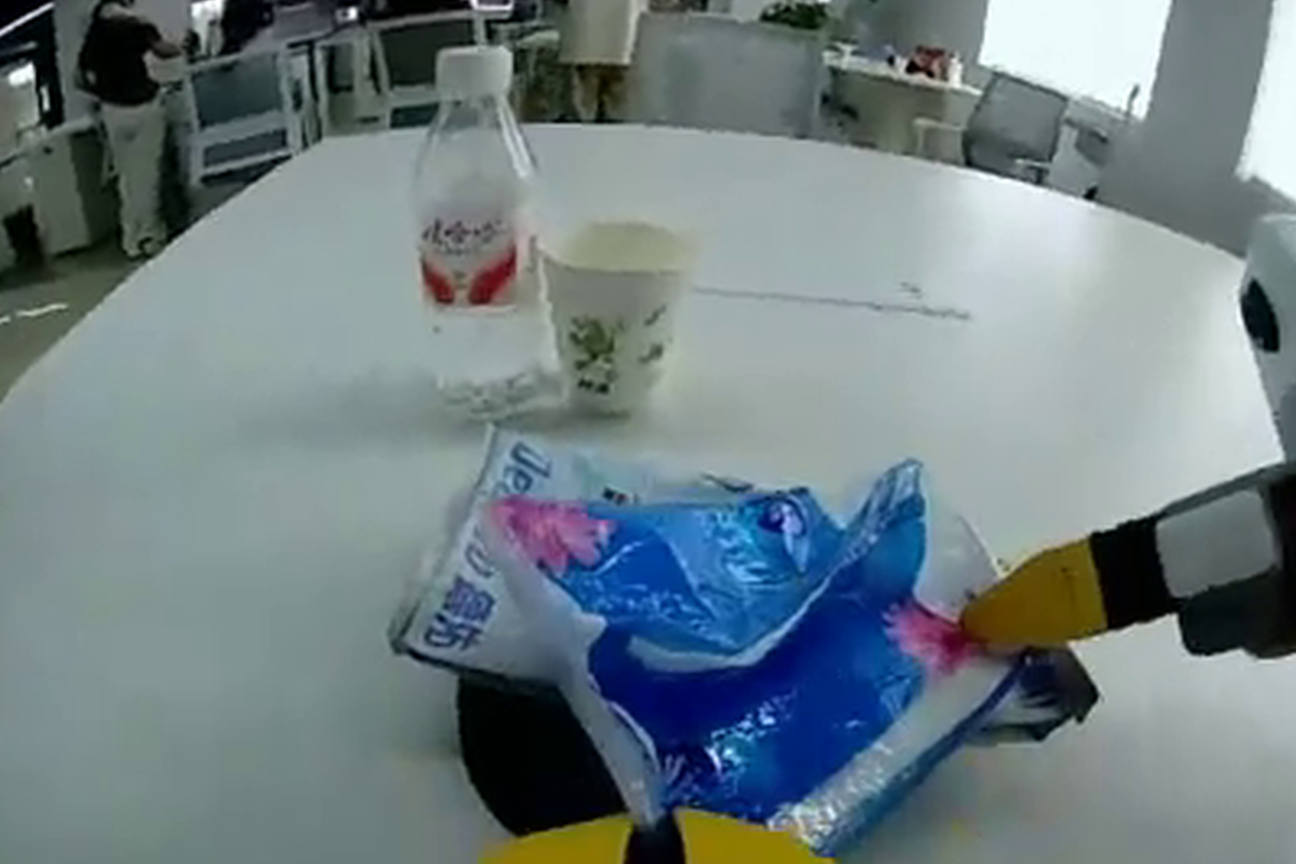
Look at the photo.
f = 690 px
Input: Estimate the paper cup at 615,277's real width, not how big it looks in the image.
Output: Something like 6.0 cm.
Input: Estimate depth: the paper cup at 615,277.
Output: Its depth is about 28.1 cm.
